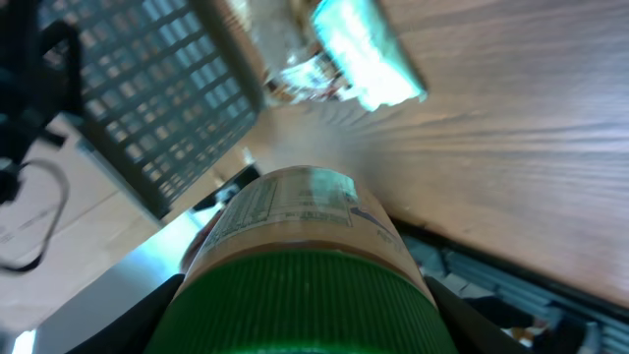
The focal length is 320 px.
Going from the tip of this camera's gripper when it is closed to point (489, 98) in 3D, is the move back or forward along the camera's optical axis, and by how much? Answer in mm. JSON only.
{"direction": "forward", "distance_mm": 165}

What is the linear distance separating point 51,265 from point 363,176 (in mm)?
734

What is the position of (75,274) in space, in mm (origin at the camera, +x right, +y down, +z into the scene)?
(-560, 235, 747)

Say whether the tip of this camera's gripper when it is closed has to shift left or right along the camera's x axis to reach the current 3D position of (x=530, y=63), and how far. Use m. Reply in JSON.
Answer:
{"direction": "right", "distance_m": 0.153}

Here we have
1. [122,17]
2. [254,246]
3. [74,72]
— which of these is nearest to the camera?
[254,246]

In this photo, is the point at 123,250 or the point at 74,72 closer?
the point at 74,72

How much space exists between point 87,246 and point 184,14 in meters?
0.604

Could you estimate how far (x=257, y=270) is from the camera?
0.065 metres

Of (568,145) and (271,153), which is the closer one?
(568,145)

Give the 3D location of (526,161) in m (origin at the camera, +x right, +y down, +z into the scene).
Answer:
(0.184, -0.012, 0.272)

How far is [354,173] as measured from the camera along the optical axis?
51.9 cm

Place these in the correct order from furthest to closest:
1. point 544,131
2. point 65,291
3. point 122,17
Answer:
point 65,291
point 122,17
point 544,131

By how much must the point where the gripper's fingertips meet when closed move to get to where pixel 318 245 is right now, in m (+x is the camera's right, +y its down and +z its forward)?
(0.002, -0.019, -0.024)

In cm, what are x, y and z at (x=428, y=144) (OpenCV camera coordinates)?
(12.7, -3.4, 34.9)

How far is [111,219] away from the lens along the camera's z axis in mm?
769

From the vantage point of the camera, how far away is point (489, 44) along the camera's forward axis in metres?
0.233

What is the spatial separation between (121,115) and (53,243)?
49.5 cm

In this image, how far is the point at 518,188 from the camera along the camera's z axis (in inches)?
11.65

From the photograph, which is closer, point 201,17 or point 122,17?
point 122,17

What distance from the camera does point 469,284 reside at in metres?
0.431

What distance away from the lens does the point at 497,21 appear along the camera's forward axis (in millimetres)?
219

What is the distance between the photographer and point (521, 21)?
209 millimetres

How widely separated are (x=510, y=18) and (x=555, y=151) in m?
0.111

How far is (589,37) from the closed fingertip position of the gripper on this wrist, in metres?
0.223

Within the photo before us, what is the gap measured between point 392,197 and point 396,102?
0.617 feet

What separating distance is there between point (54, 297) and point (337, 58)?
2.764 feet

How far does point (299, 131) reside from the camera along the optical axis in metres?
0.570
